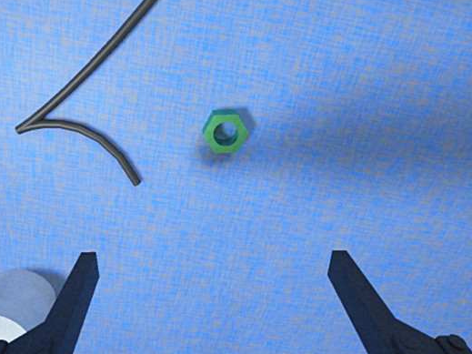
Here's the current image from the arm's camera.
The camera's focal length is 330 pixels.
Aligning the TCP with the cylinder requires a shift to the left.
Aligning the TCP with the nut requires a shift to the right.
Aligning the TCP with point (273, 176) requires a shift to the right.
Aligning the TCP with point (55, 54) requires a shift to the left.
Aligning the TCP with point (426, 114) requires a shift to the right.
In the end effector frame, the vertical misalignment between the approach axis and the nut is 0.022 m up.
